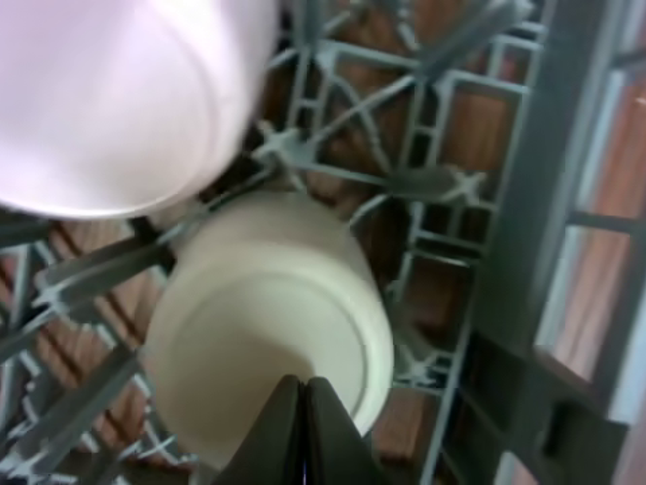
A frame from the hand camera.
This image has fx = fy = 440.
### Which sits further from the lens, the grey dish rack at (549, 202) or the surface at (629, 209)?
surface at (629, 209)

